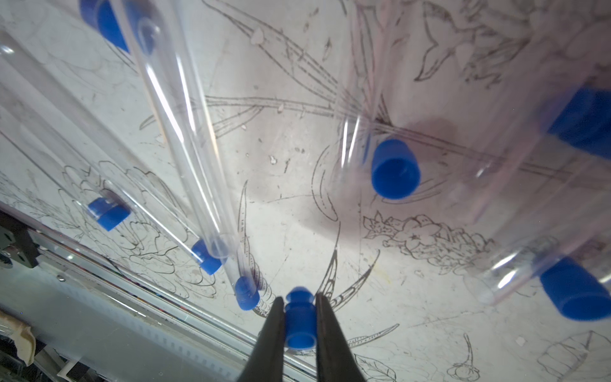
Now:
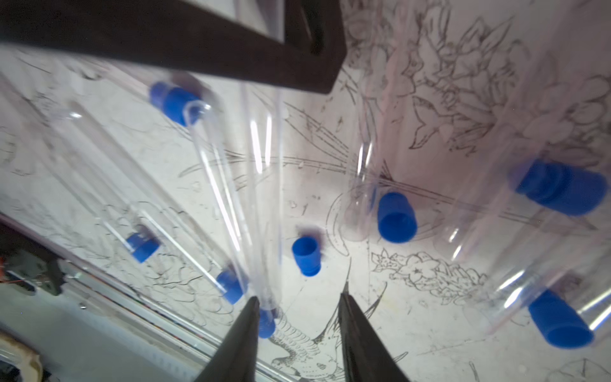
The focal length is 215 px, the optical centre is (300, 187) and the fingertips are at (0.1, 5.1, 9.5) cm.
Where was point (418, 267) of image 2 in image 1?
[416, 233]
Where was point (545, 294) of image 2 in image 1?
[562, 262]
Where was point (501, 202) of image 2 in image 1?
[524, 149]
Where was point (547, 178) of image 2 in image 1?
[593, 111]
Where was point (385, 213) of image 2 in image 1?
[381, 160]
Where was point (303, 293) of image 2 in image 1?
[288, 263]
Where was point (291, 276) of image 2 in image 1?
[274, 245]
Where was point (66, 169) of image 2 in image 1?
[12, 122]
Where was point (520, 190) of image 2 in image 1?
[554, 130]
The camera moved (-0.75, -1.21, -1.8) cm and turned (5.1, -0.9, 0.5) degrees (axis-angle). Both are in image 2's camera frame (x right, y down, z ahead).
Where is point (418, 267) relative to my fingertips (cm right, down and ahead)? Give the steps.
In image 1: (416, 233)
Lens distortion: small, but non-square pixels can throw off triangulation
Estimated depth ≈ 11.8 cm
Right of the camera ≈ 6.5 cm
Down from the camera ≈ 4.1 cm
Offset = (right, down, depth) - fingertips = (6.5, 4.1, 11.8) - (0.1, 5.1, 9.5) = (6.4, -1.0, 2.3) cm
Would the fingertips close on that exact spot? no
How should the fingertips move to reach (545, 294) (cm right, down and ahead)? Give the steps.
In image 1: (562, 262)
Lens distortion: small
Corrected for the turn = (562, 262) rotated by (-5.1, 0.9, -0.5) degrees = (581, 284)
Shift in x = 581 - 545 = 36 px
Pixels from centre = 581 - 300 = 281 px
Depth = (focal length * move right - pixels from centre * move ahead) / shift = (215 * (-0.75) - 281 * (-1.8)) / 36 = (-161.25 - (-505.8)) / 36 = 344.55 / 36 = 9.6 cm
Right of the camera ≈ 11.0 cm
Down from the camera ≈ 4.5 cm
Offset = (right, down, depth) - fingertips = (11.0, 4.5, 9.6) - (0.1, 5.1, 9.5) = (10.9, -0.6, 0.1) cm
Would the fingertips close on that exact spot? no
